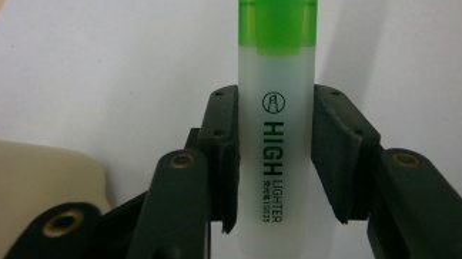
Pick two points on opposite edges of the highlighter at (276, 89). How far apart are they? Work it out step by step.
Physical size ≈ 2.1 cm
Opposite edges: (238, 89), (312, 89)
Apparent size = 312 - 238 = 74 px
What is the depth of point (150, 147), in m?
0.189
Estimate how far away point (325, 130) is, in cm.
8.5
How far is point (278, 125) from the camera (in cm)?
8.8
